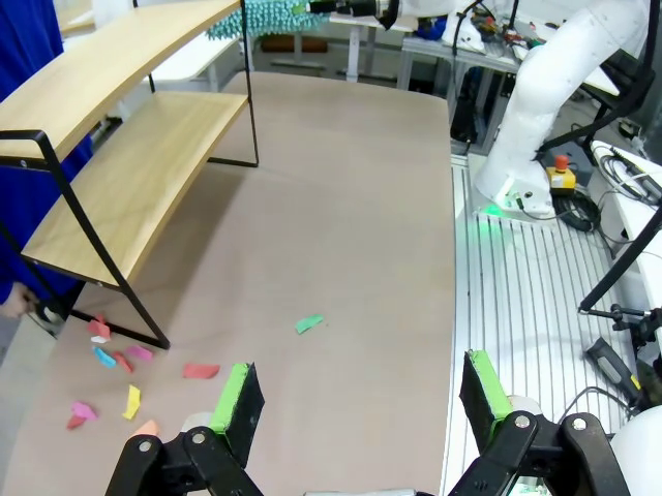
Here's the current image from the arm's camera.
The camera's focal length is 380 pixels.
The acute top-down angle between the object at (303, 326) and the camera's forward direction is 58 degrees.
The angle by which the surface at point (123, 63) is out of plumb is 90 degrees.
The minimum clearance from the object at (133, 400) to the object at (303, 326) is 23.9 centimetres.
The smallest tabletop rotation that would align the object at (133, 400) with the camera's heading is 7 degrees.
